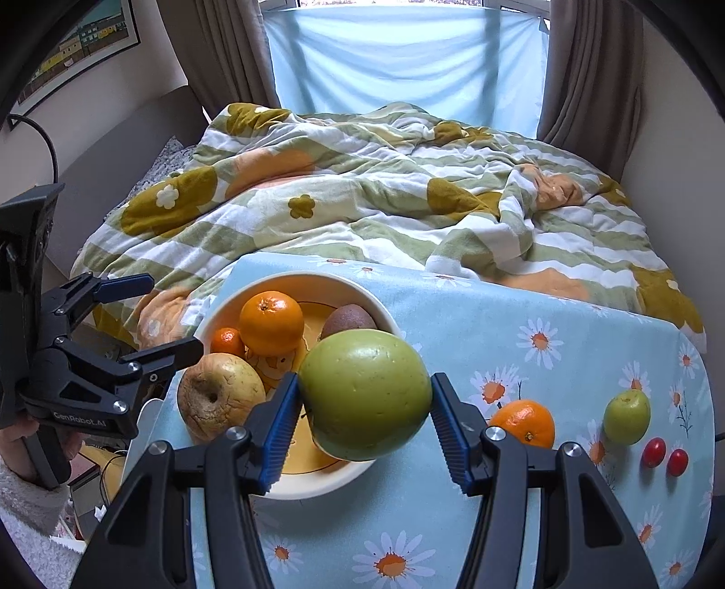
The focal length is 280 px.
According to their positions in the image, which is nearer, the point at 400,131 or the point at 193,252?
the point at 193,252

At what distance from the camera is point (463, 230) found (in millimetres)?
453

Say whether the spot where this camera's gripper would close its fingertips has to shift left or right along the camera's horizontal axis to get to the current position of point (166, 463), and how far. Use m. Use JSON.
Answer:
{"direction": "left", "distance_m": 0.059}

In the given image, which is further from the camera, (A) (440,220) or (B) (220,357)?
(A) (440,220)

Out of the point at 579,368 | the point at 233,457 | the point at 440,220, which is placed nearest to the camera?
the point at 233,457

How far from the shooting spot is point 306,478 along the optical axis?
0.178m

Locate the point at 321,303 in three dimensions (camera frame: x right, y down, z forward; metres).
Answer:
(-0.041, -0.006, 0.270)

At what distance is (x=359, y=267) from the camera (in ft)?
1.025

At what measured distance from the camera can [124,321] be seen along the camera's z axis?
56.7cm

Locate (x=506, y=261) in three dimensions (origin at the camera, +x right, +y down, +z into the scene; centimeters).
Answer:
(27.7, -9.3, 48.1)

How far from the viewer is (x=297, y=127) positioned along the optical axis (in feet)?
2.223

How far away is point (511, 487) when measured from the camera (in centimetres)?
5.3

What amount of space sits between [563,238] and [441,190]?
1.115ft

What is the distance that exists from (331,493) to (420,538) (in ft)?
0.266

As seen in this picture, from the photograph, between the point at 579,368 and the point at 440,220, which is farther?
the point at 440,220

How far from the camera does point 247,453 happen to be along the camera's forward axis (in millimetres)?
72

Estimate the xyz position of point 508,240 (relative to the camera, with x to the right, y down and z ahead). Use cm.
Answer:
(27.1, -12.8, 45.8)

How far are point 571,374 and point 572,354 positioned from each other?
0.076ft

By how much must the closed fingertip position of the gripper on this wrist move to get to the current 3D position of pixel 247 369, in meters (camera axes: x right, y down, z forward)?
(-0.088, 0.009, 0.065)

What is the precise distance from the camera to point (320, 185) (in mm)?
631

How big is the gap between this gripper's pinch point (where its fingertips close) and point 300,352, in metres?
0.132

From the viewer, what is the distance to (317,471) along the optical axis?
18.7 cm

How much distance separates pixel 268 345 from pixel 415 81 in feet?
4.496

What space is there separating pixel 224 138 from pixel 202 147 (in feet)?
0.280

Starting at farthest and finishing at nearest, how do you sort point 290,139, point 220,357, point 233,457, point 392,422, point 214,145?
1. point 214,145
2. point 290,139
3. point 220,357
4. point 392,422
5. point 233,457

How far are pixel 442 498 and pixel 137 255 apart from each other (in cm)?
87.0

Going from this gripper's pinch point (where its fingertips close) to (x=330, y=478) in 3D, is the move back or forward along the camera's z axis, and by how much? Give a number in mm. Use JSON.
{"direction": "forward", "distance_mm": 39}
